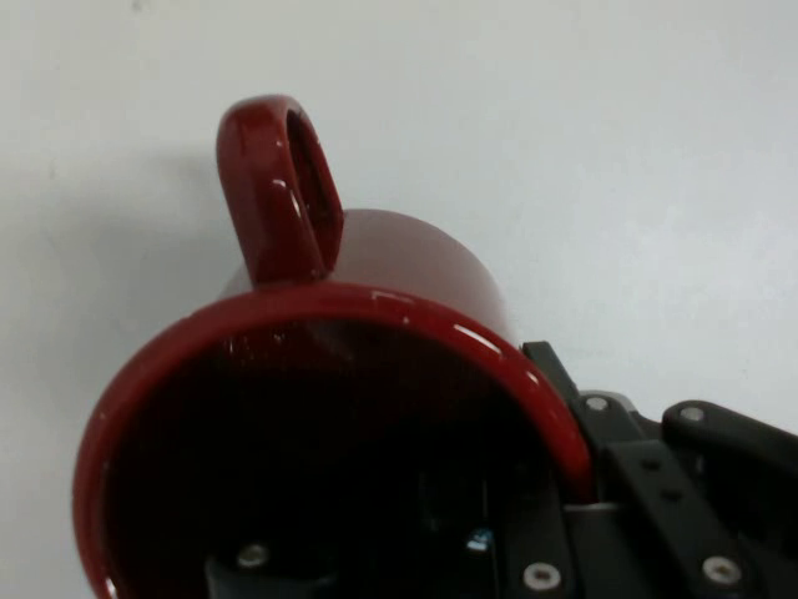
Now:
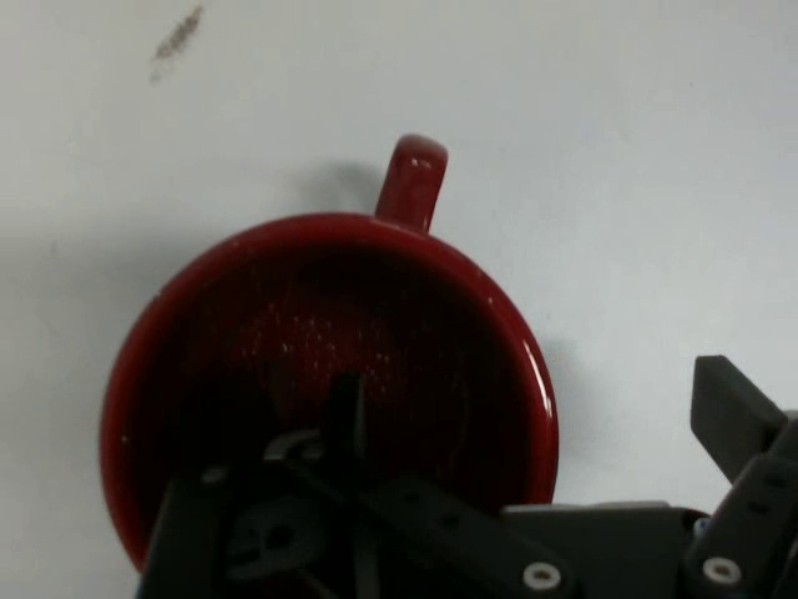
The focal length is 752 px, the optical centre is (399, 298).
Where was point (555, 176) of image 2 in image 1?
[516, 82]
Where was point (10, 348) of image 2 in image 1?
[20, 266]
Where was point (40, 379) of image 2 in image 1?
[50, 293]
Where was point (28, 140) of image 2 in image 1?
[20, 70]
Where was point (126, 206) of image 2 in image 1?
[115, 129]
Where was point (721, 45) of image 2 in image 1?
out of view
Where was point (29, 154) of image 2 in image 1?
[22, 83]
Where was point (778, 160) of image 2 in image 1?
[727, 56]
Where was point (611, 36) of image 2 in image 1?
out of view
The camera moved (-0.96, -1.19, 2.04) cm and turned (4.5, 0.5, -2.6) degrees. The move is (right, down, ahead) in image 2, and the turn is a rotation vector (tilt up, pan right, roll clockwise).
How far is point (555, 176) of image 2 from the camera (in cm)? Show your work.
Match in image 1: (516, 82)
Lens distortion: small
Corrected for the turn = (516, 82) rotated by (-4.5, -0.5, 2.6) degrees = (515, 150)
Disparity in x = 515 - 555 = -40 px
Pixels from centre = 515 - 399 = 116 px
Depth = (focal length * move right - pixels from centre * move ahead) / disparity = (752 * (-0.96) - 116 * 2.04) / (-40) = (-721.92 - 236.64) / (-40) = -958.56 / (-40) = 24.0 cm
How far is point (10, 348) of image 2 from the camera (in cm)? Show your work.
Match in image 1: (20, 266)
Lens distortion: small
Corrected for the turn = (20, 266) rotated by (-4.5, -0.5, 2.6) degrees = (13, 308)
Disparity in y = 308 - 348 = -40 px
Pixels from centre = 308 - 298 = 10 px
Depth = (focal length * move down - pixels from centre * move ahead) / disparity = (752 * (-1.19) - 10 * 2.04) / (-40) = (-894.88 - 20.4) / (-40) = -915.28 / (-40) = 22.9 cm
